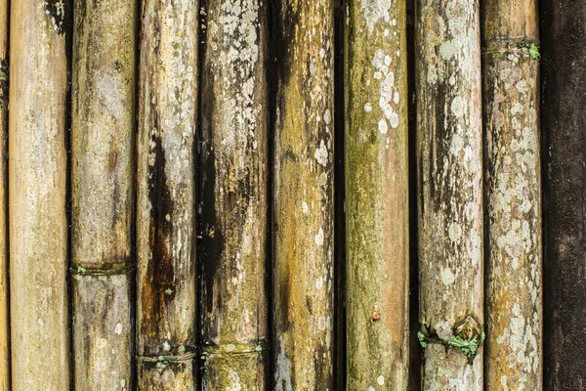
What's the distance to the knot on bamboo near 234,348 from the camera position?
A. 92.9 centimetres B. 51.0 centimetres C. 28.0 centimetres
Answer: A
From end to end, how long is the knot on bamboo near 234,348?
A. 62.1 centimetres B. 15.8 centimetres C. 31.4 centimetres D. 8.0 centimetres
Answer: D
